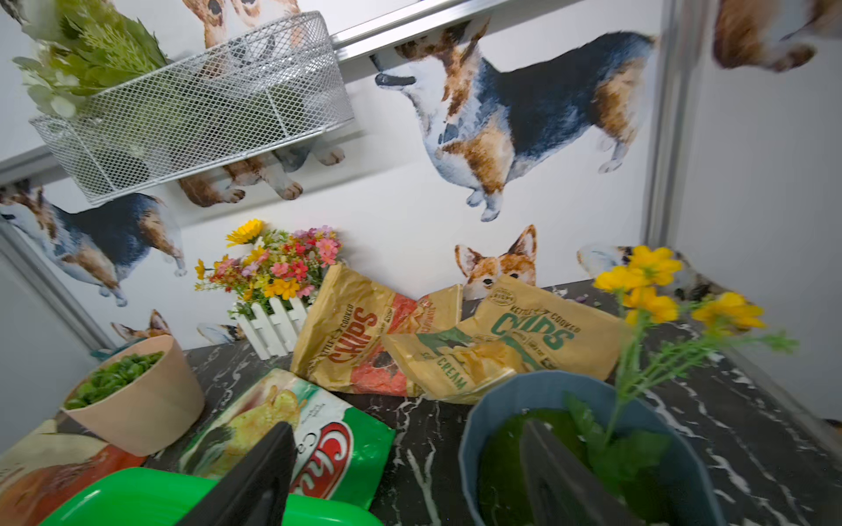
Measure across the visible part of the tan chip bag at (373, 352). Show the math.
Physical size ≈ 18.8 cm
Edges: (366, 392), (385, 286)
Apparent size = √((385 − 366)² + (392 − 286)²) = 108 px
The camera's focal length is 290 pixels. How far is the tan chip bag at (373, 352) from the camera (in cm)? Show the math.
Depth = focal length × physical size / apparent size = 290 × 18.8 / 108 = 50.5 cm
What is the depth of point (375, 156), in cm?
49.3
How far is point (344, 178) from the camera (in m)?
0.516
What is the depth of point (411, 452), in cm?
34.4
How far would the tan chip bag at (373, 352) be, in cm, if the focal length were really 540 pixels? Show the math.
Depth = focal length × physical size / apparent size = 540 × 18.8 / 108 = 94.0 cm
